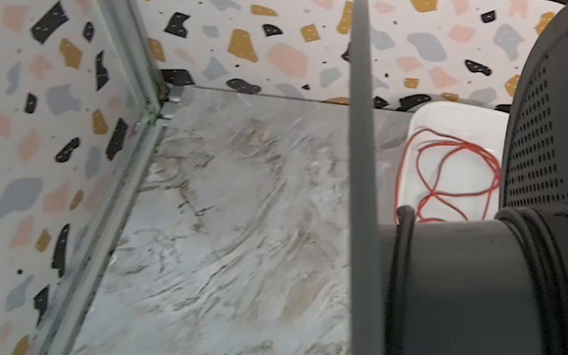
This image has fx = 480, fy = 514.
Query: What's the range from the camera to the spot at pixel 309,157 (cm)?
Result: approx. 64.3 cm
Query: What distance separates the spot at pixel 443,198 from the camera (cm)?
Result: approx. 58.5 cm
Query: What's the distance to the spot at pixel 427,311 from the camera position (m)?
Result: approx. 0.106 m
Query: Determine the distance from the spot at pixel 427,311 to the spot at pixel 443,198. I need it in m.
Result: approx. 0.507 m
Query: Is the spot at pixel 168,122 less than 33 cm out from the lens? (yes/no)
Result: no
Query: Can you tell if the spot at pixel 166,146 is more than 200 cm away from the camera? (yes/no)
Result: no
